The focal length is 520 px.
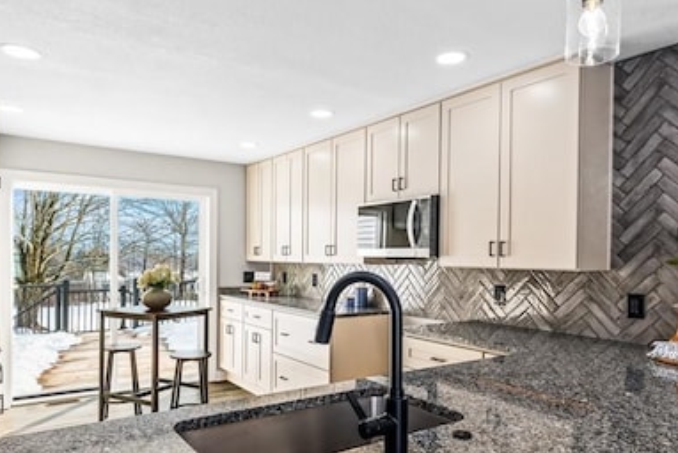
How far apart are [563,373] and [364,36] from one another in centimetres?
165

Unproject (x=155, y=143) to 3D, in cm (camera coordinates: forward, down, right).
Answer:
(456, -71, -158)

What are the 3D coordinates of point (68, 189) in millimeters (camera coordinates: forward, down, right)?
(4690, -321, -2414)

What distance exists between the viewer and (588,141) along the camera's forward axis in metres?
2.63

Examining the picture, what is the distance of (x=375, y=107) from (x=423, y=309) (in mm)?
1478

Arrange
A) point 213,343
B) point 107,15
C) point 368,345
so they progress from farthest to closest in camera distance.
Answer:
point 213,343, point 368,345, point 107,15

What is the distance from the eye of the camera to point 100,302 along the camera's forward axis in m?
4.83

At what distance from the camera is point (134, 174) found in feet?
16.1

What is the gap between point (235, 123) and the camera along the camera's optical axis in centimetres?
392

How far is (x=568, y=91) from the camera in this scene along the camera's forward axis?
8.57ft

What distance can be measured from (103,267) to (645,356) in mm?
4364

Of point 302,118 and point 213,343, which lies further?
point 213,343

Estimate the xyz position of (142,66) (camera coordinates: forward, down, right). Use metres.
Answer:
(2.80, -0.83, -1.03)

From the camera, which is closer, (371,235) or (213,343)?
(371,235)

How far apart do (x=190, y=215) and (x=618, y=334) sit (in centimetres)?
401

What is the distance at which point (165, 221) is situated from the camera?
518 centimetres

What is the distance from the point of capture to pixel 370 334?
3751 millimetres

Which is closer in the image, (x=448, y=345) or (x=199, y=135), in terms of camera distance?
(x=448, y=345)

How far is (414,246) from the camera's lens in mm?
3265

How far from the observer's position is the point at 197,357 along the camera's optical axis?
365 cm

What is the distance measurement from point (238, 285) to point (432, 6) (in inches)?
155

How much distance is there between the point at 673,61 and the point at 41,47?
2.99 metres

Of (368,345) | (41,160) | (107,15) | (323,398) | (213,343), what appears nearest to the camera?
(323,398)
